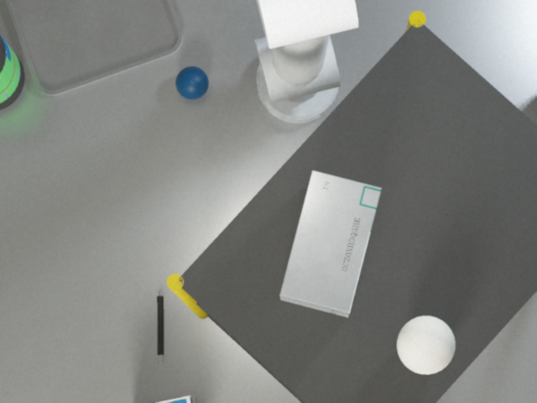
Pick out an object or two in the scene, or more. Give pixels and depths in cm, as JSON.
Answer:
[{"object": "box", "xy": [330, 243], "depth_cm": 181.2}]

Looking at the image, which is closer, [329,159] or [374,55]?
[329,159]

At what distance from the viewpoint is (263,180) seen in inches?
95.75

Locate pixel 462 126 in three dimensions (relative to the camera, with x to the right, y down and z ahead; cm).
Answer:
(19.4, -7.5, 190.1)

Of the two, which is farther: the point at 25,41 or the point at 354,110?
the point at 25,41

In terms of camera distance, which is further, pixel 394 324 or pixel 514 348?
pixel 514 348

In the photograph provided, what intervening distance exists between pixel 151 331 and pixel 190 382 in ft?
0.267

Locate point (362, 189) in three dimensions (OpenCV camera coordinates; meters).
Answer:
(0.090, -0.012, 1.817)

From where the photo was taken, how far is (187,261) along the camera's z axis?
2422mm

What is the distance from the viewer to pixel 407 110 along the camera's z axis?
190.3cm

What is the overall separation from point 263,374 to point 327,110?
347 millimetres

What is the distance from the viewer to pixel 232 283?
6.190 feet

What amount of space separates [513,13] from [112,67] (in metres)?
0.522

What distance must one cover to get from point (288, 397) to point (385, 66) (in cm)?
63.0

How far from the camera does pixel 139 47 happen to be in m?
2.452

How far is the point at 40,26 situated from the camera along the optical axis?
245.7 centimetres

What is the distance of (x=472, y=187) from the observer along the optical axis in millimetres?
1893

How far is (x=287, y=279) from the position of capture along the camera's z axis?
180.9cm
